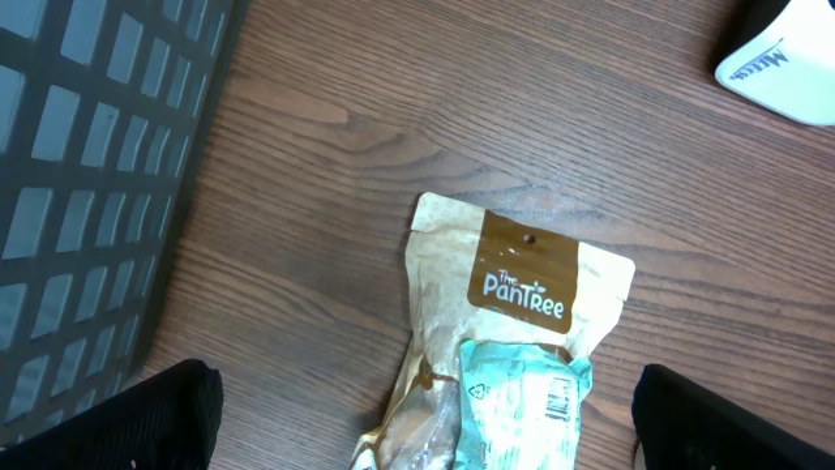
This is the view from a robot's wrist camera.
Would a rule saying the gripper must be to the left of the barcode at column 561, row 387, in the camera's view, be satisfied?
yes
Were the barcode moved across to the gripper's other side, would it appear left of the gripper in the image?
yes
